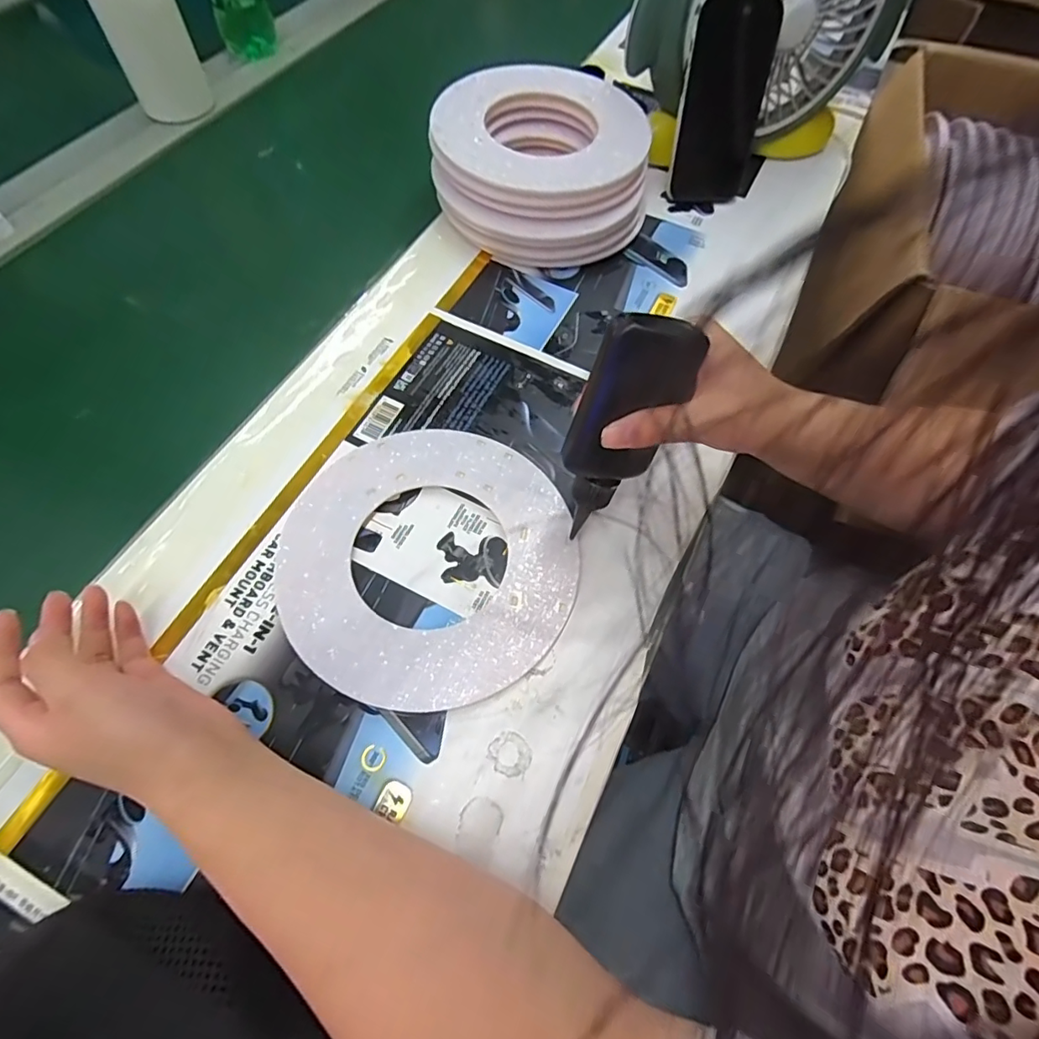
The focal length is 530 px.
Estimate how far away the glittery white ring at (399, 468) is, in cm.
35.3
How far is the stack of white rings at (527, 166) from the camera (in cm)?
49.9
